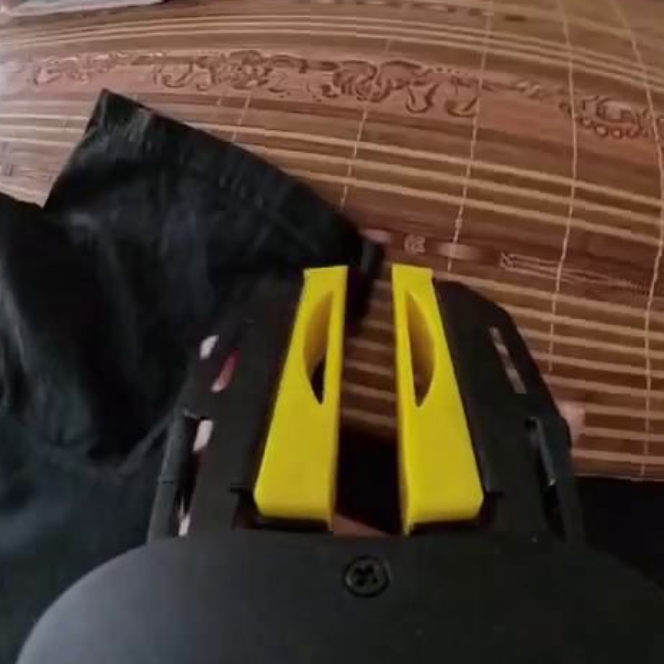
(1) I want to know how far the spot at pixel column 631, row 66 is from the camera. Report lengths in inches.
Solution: 11 inches
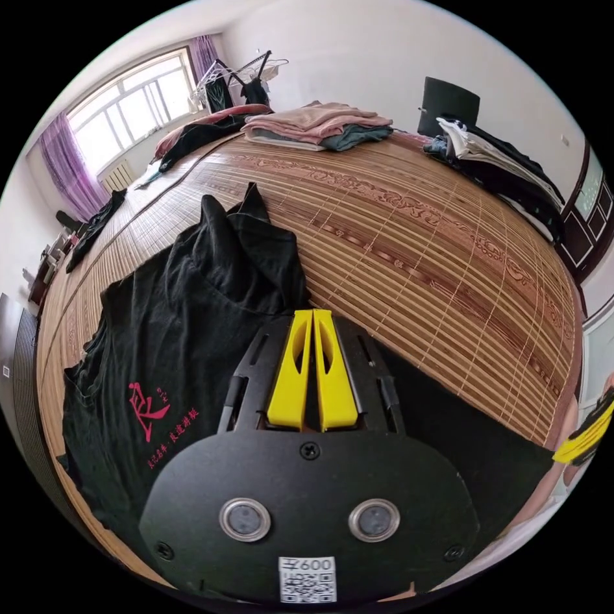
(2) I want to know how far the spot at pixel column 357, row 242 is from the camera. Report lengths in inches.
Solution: 13 inches
